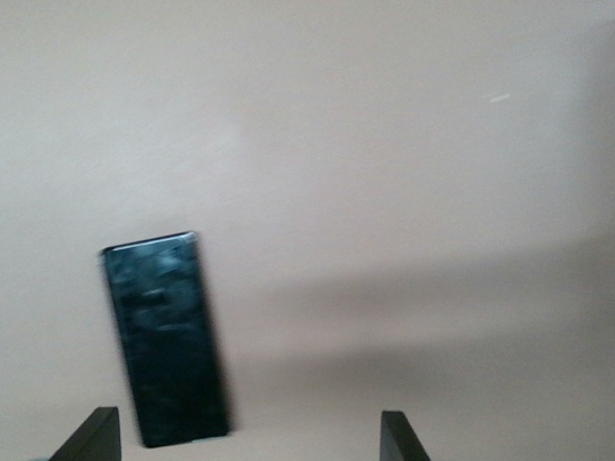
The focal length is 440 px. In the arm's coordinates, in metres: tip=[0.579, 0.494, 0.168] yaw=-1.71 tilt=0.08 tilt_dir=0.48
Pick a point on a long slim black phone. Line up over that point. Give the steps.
Long slim black phone: pixel (164, 340)
Where the gripper would land: (277, 326)
Offset right in the picture ≈ -0.085 m
Offset up in the picture ≈ -0.008 m
Picture right, in the arm's axes = (cos(yaw), sin(yaw)) = (cos(-1.71), sin(-1.71)) = (-0.139, -0.990)
Picture up, in the arm's axes = (-sin(yaw), cos(yaw)) = (0.990, -0.139)
Move = offset right × picture right + offset up × picture up = -0.085 × (-0.139, -0.990) + (-0.008) × (0.990, -0.139) = (0.004, 0.085) m
Target = tip + move = (0.579, 0.494) + (0.004, 0.085) = (0.583, 0.579) m
Distance to move = √(0.004² + 0.085²) = 0.085 m
Already lined up (within 0.02 m)? 0.085 ≥ 0.02, so no
